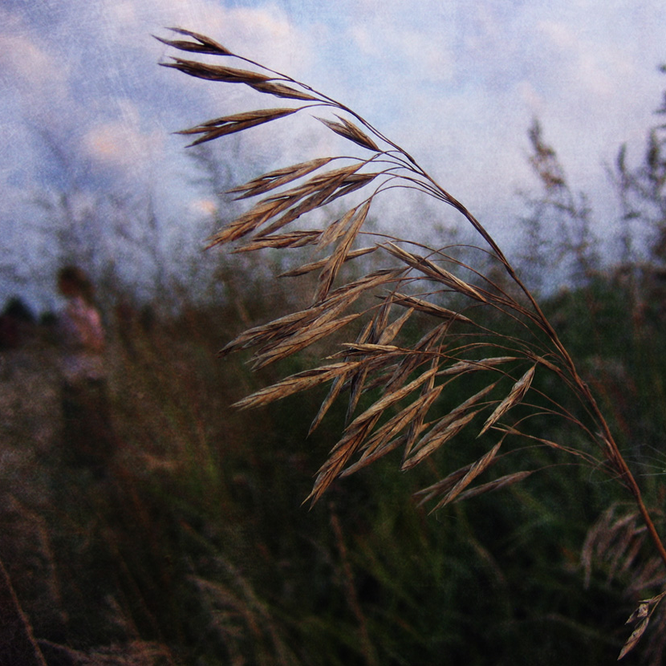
(1) Find the depth of pixel 622,387. Roughly is fine. Reply in plain English.
Solution: It's 3.5 m away.
(2) Which sits closer to the camera, the blurred human figure or pixel 376,330, in this frame? Reply in plain English.
Solution: The closer one is pixel 376,330.
(3) How far off is the blurred human figure at 83,375 from pixel 148,305? Roughly is fine. Reply in plain English.
Solution: That's roughly 0.6 m.
